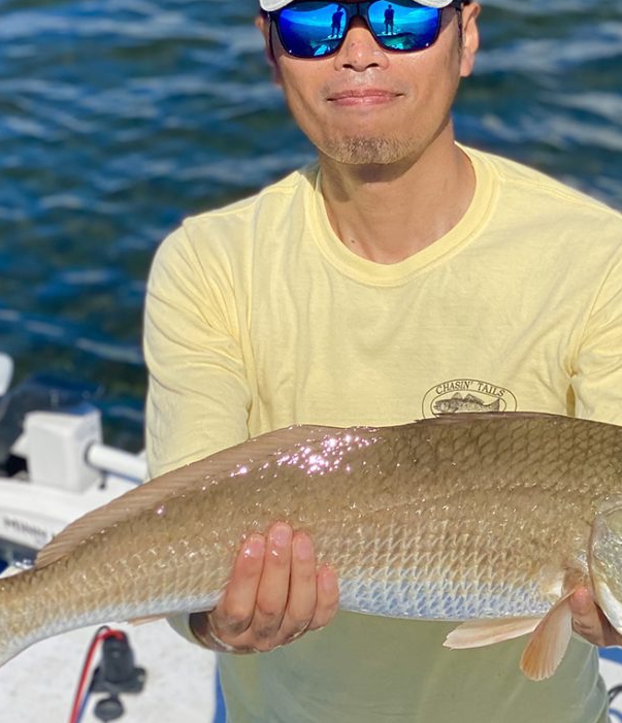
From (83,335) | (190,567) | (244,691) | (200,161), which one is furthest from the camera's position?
(200,161)

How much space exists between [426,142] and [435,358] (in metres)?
0.45

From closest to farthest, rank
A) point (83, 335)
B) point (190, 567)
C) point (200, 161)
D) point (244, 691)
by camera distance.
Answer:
point (190, 567)
point (244, 691)
point (83, 335)
point (200, 161)

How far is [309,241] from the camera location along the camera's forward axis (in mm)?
3211

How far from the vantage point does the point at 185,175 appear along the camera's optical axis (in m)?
10.2

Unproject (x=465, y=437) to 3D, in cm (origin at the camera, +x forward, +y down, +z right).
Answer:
(286, 15, 30)

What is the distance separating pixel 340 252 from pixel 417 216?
18 cm

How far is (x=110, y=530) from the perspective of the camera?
2896mm

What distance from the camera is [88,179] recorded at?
10104 millimetres

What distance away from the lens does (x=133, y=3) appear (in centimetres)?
1206

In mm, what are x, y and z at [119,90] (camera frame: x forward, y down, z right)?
(11086, -2029, -1437)

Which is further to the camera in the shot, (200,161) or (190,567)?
(200,161)

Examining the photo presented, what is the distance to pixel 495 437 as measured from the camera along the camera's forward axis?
285cm

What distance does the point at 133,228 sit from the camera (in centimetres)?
966

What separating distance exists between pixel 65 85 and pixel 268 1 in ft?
27.2

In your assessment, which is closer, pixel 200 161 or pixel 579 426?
pixel 579 426

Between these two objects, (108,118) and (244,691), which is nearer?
(244,691)

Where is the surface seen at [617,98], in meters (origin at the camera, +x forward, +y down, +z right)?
(11.08, -1.97, 2.30)

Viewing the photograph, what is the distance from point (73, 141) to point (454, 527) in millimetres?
8106

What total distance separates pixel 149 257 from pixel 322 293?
6.28 m

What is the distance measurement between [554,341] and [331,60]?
75 cm

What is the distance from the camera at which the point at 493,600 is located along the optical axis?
2830 mm

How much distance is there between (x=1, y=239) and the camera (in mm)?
9538
